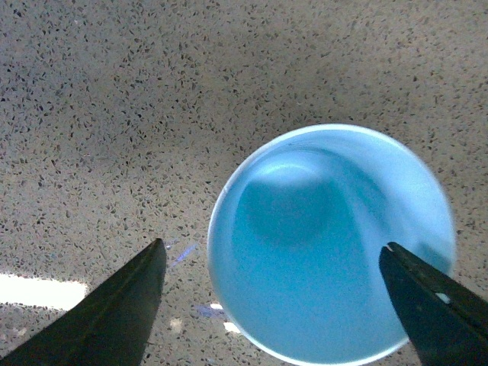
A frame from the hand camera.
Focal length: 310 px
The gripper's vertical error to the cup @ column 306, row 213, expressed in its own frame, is 0.03 m down.
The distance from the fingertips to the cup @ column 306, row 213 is 0.08 m.
